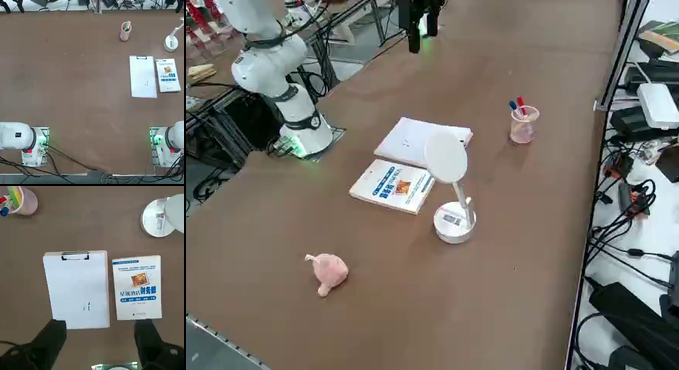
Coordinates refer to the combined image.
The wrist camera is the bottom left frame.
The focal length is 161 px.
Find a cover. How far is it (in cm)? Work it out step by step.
Position in the image: (137, 287)
Endpoints: (115, 289), (161, 286)
Apparent size = √((161 − 115)² + (289 − 286)²) = 46 px
Real size ≈ 16.9 cm
Distance from the camera = focal length × real size / apparent size = 161 × 16.9 / 46 = 59.1 cm
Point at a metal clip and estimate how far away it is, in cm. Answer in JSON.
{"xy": [75, 253], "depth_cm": 56.4}
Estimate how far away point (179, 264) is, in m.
0.581
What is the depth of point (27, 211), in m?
0.496
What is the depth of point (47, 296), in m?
0.609
